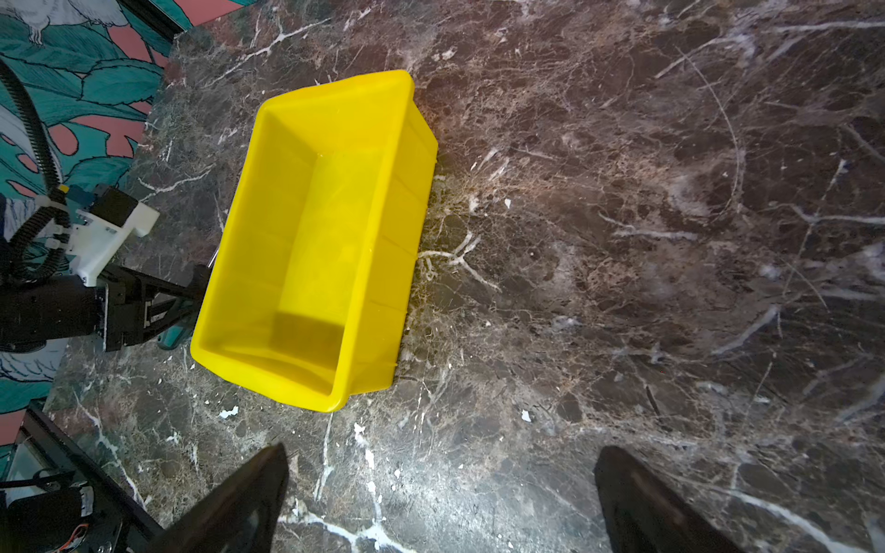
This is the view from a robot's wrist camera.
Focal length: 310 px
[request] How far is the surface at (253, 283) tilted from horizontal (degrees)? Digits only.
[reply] 90
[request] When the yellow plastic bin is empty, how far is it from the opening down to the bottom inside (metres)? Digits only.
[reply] 0.070
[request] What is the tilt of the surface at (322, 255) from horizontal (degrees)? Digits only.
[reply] 5
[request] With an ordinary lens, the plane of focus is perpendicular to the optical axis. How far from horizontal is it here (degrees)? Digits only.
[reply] 28
